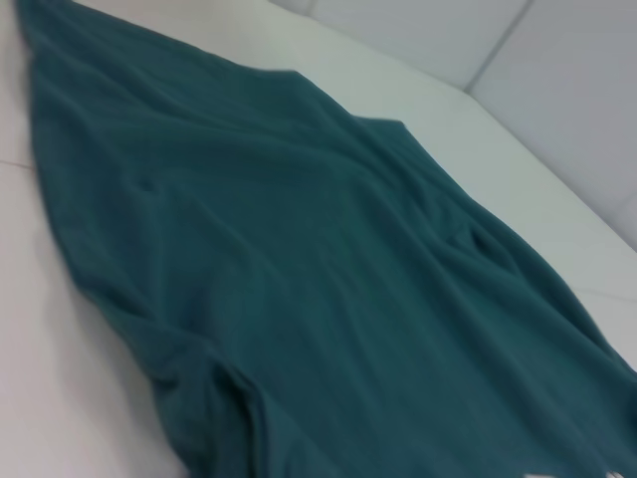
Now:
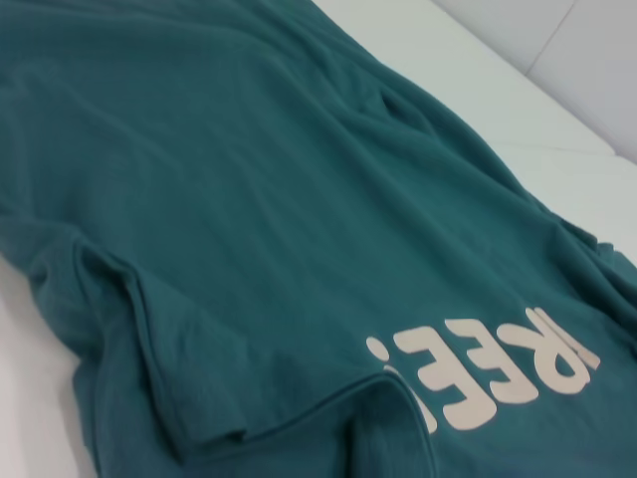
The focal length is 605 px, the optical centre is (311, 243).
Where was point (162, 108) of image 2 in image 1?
[275, 224]
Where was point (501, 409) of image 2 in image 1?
out of view
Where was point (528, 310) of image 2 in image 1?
[608, 474]
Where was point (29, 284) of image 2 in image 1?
[151, 386]
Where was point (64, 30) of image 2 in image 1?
[200, 146]
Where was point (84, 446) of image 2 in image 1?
out of view
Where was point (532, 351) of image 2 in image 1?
out of view
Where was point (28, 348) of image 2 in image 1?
[147, 448]
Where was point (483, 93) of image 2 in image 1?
[566, 235]
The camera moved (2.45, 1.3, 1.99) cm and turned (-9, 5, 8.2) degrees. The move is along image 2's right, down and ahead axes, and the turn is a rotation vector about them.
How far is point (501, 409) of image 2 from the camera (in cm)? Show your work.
Same point in image 1: out of view, so can't triangulate
Depth by eye: about 28.3 cm
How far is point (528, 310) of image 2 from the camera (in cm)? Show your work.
Same point in image 1: (608, 474)
Lens distortion: small
Without the rotation = (608, 474) rotated by (9, -5, -8.2) degrees = (556, 327)
Disparity in x = 556 - 528 = 28 px
Pixels from centre = 556 - 311 = 245 px
Depth = (focal length * move right - pixels from centre * move ahead) / disparity = (605 * 2.45 - 245 * 1.99) / 28 = (1482.25 - 487.55) / 28 = 994.7 / 28 = 35.5 cm
